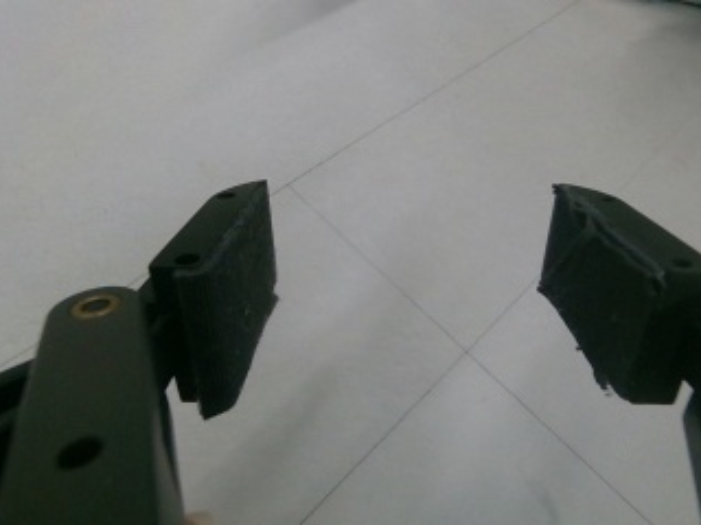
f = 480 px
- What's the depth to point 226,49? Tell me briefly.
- Looking through the camera, point 226,49 is about 8.7 in away.
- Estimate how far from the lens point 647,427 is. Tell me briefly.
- By my estimate, point 647,427 is 5.6 in from the camera.
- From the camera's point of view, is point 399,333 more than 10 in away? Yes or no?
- no
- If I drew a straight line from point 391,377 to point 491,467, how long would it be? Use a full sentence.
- Measured in 3D, the distance from point 391,377 to point 491,467 is 1.5 in.
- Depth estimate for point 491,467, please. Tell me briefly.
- Measured from the camera, point 491,467 is 5.4 in away.
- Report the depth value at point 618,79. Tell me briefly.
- The distance from the camera to point 618,79 is 9.0 in.
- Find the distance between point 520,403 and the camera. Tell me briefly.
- Looking through the camera, point 520,403 is about 5.7 in away.
